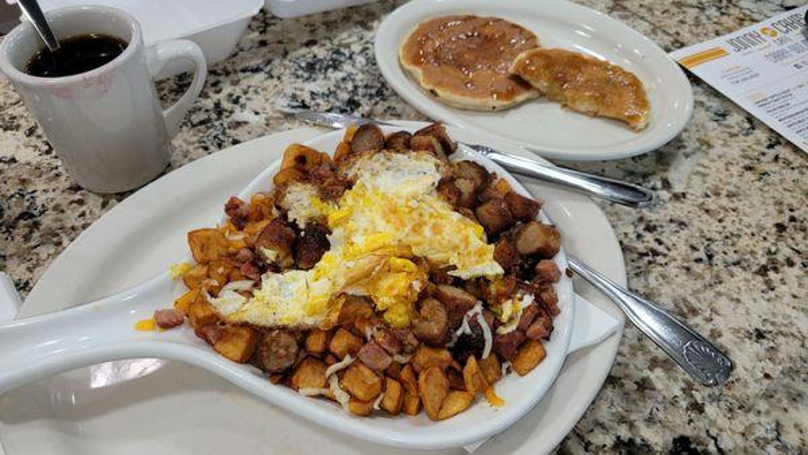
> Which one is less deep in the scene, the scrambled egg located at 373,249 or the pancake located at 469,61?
That would be the scrambled egg.
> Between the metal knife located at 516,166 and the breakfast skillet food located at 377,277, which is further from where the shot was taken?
It would be the metal knife.
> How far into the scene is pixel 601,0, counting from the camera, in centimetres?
About 72.3 cm from the camera.
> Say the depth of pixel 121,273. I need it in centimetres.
I'd say 45.5 cm.
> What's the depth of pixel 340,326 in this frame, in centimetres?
40.9 cm from the camera.
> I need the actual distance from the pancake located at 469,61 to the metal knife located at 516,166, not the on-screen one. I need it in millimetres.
It's about 139 mm.
